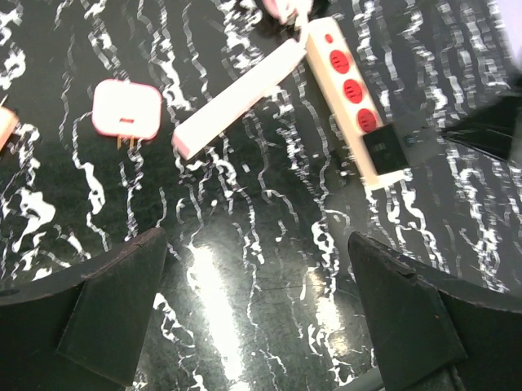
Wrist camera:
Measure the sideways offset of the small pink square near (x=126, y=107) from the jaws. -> left by 5.6 inches
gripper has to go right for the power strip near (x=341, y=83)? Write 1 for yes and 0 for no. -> 1
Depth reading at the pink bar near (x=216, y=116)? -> about 13.5 inches
